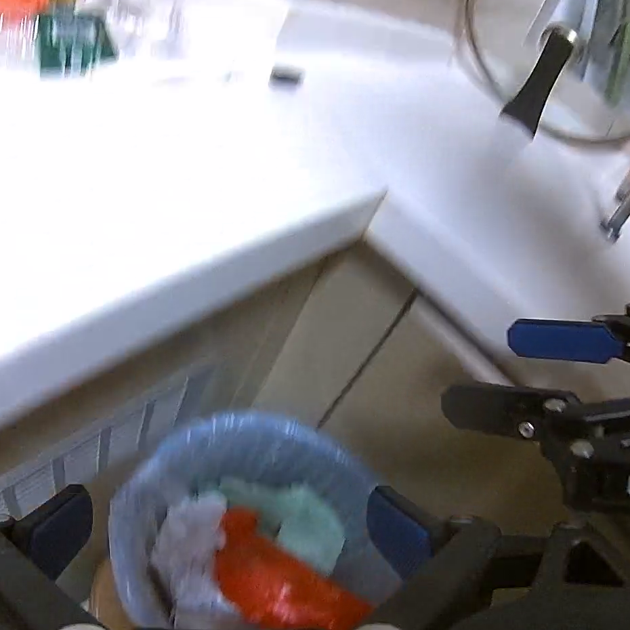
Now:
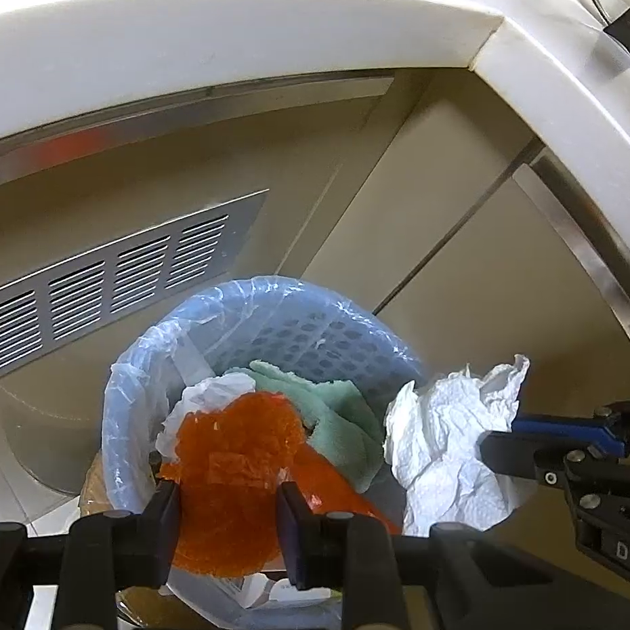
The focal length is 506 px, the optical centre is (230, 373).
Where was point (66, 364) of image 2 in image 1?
hidden
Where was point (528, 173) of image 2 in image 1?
[423, 305]
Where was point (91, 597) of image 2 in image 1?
on the gripper
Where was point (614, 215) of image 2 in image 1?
[488, 338]
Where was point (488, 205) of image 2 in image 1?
[394, 335]
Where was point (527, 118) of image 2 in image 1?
[413, 271]
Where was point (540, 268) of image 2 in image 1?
[441, 379]
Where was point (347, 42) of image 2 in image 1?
[262, 266]
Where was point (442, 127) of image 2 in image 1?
[350, 276]
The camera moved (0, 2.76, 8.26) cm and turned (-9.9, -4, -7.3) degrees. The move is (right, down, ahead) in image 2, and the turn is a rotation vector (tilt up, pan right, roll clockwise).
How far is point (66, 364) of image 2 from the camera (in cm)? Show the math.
Same point in image 1: hidden, so can't triangulate
Depth by eye ~ 30.5 cm
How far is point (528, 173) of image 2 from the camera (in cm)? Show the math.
Same point in image 1: (423, 305)
Lens distortion: too large to triangulate
Depth by eye ~ 22.6 cm
